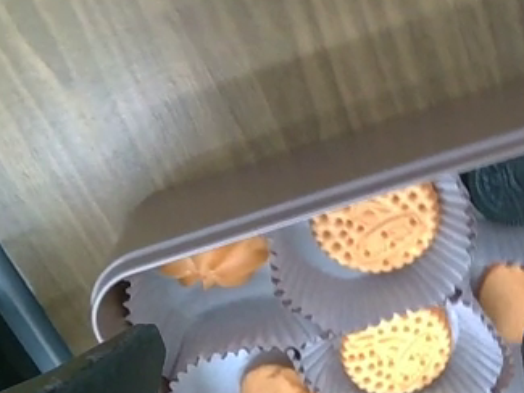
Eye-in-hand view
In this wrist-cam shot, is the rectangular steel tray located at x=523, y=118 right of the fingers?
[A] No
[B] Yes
B
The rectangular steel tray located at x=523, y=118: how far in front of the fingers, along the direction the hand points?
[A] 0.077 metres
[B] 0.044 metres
A
